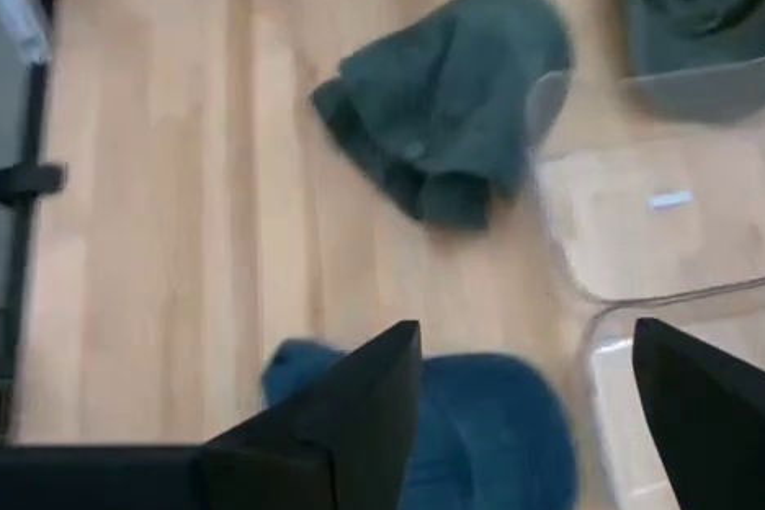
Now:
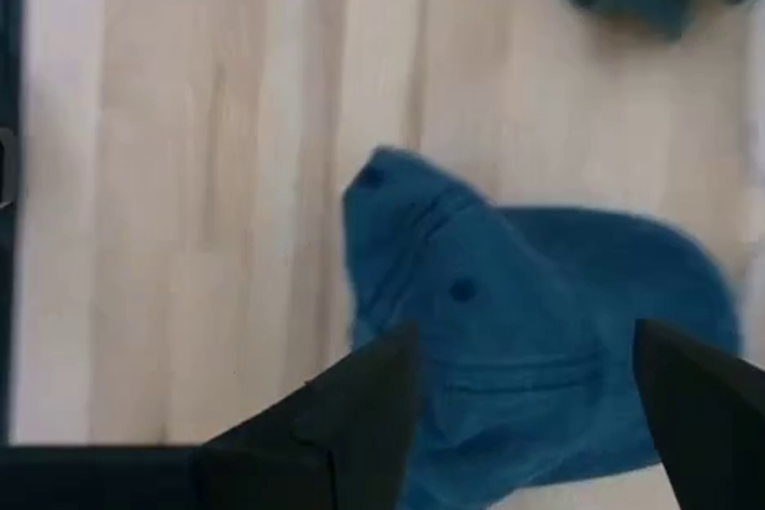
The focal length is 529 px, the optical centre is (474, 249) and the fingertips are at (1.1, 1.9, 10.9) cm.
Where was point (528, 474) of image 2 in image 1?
out of view
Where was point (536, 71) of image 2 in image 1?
[397, 269]
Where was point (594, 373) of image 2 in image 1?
[460, 471]
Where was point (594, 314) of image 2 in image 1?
[455, 429]
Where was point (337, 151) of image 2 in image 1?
[263, 350]
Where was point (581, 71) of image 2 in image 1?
[428, 263]
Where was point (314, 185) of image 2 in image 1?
[246, 377]
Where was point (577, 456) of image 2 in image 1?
out of view
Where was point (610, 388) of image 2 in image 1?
[477, 481]
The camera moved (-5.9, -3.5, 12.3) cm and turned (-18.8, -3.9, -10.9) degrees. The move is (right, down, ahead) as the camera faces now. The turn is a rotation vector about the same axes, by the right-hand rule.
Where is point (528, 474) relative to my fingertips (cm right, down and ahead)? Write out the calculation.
Same point in image 1: out of view, so can't triangulate
Depth ≈ 25.9 cm
Right of the camera = (x - centre x) · depth / focal length = (528 - 474) · 25.9 / 529 = 2.6 cm
Down from the camera = (y - centre y) · depth / focal length = (474 - 249) · 25.9 / 529 = 11.0 cm
From the fingertips = (right, down, depth) - fingertips = (2.6, 11.0, 25.9) - (1.1, 1.9, 10.9) = (1.5, 9.1, 15.0) cm
Would closing now pinch that exact spot? no
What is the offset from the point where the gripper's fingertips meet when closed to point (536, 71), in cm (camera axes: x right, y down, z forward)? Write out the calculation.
Same point in image 1: (397, 269)
Lens distortion: small
Without the rotation = (397, 269) rotated by (18.8, 3.9, 10.9) degrees = (445, 80)
Parallax in x = 445 - 536 = -91 px
Pixels from centre = 445 - 474 = -29 px
Depth = (focal length · move right - pixels from centre · move ahead) / parallax = (529 · (-5.9) - (-29) · 12.3) / (-91) = (-3121.1 - (-356.7)) / (-91) = -2764.4 / (-91) = 30.4 cm
Right of the camera = (x - centre x) · depth / focal length = (536 - 474) · 30.4 / 529 = 3.6 cm
Down from the camera = (y - centre y) · depth / focal length = (71 - 249) · 30.4 / 529 = -10.2 cm
From the fingertips = (right, down, depth) - fingertips = (3.6, -10.2, 30.4) - (1.1, 1.9, 10.9) = (2.5, -12.1, 19.5) cm
Would closing now pinch that exact spot? no
